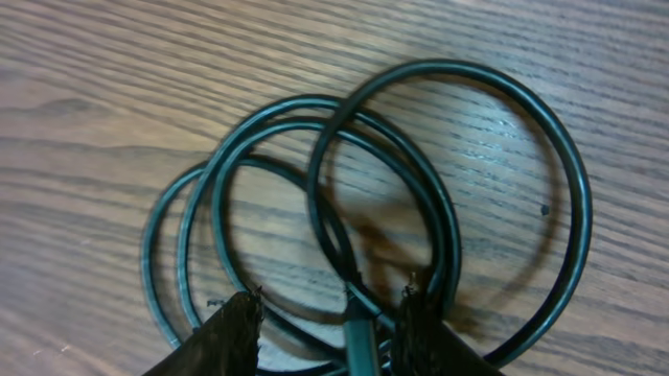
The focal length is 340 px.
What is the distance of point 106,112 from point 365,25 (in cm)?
11.8

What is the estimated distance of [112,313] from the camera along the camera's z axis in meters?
0.159

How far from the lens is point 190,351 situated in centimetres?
6.1

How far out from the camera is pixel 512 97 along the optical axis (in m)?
0.110

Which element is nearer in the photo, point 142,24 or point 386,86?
point 386,86

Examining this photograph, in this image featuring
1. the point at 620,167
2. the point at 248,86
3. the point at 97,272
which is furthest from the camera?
the point at 97,272

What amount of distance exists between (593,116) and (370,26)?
0.079 m

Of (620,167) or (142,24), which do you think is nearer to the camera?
(620,167)

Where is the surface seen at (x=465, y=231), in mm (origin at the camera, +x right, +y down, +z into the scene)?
(47, 16, 119)

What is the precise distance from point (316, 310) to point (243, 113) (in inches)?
3.30

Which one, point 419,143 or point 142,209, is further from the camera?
point 142,209

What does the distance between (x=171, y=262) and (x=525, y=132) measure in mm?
149

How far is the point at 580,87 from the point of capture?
4.21 inches

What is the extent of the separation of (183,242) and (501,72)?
136 millimetres

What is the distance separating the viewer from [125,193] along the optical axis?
0.151 metres

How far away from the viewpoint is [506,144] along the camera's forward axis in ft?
0.372

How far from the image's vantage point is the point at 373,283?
0.420ft

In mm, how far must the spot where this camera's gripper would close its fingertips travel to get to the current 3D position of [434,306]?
46

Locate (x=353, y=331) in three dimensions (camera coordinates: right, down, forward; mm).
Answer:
(7, 48, 112)

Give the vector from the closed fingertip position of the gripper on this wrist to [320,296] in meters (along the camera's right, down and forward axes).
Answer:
(-0.004, 0.009, 0.040)

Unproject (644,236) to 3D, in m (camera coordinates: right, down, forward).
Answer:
(0.100, 0.016, 0.107)

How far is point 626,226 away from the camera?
0.108 metres

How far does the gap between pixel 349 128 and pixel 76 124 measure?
0.416 ft

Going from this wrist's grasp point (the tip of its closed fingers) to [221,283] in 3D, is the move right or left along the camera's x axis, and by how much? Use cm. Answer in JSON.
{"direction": "left", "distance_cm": 4.7}

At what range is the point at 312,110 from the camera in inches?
5.01

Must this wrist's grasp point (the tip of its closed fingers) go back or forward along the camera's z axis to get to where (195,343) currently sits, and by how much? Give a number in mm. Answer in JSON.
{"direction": "back", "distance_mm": 31}

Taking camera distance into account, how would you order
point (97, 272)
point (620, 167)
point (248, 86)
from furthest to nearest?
point (97, 272) > point (248, 86) > point (620, 167)
